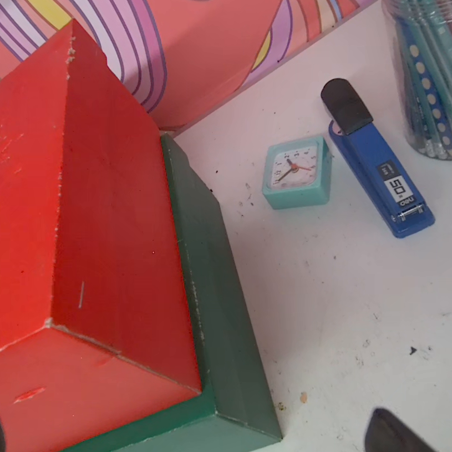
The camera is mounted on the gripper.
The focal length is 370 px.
If I put my fingers on the left side of the small teal clock at pixel <299, 160>, from the camera's view, are they between the small teal clock at pixel <299, 160> and the green shoebox at pixel <225, 423>?
yes
To move the small teal clock at pixel <299, 160> off the picture by the shortest route, should it be slid left or right?
right
Suppose a lens blur is added that grows stronger with distance from the camera. Which of the small teal clock at pixel <299, 160> or the green shoebox at pixel <225, 423> would be more blurred?
the small teal clock
